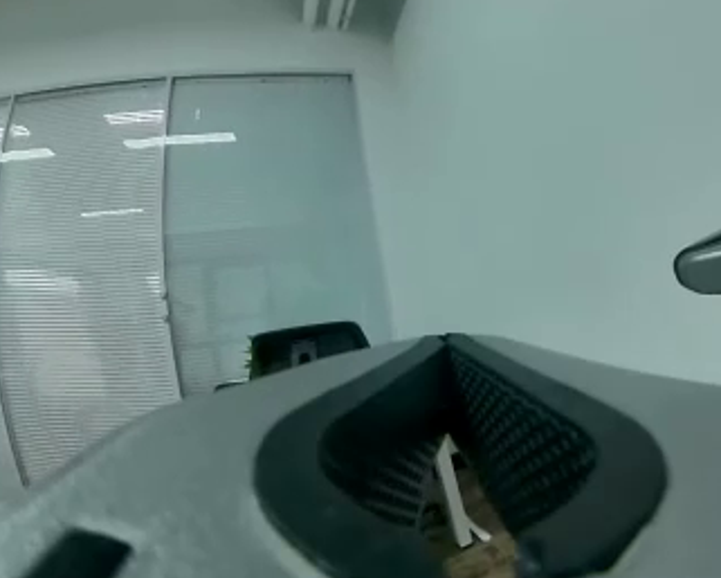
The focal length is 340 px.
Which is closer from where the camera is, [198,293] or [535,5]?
[535,5]

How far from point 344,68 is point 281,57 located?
43.0 cm

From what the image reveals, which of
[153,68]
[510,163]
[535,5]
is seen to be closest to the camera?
[535,5]

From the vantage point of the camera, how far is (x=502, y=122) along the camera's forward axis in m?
1.037

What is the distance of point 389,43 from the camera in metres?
1.978

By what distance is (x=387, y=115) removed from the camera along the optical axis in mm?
1974

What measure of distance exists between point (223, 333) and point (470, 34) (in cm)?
191.4

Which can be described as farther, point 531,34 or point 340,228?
point 340,228

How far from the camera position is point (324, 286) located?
1970 mm

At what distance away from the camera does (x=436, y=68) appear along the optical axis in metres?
1.410

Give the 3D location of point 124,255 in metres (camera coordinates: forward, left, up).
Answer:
(1.786, 1.304, 0.110)

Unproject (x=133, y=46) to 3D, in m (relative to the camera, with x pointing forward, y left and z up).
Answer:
(1.715, 1.594, 1.425)

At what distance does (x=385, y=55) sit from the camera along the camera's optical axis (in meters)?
1.976

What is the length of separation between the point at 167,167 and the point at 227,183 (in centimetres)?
37.5

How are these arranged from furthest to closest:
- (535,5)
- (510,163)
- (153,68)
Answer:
(153,68), (510,163), (535,5)

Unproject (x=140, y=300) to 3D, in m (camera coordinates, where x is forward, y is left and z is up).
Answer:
(1.806, 1.187, -0.117)

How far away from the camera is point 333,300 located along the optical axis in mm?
1982

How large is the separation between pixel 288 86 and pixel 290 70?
111 millimetres

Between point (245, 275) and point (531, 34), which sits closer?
point (531, 34)

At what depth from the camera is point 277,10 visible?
186.1cm

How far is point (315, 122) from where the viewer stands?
6.358ft

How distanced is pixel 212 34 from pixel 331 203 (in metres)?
1.419

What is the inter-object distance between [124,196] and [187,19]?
126.2cm
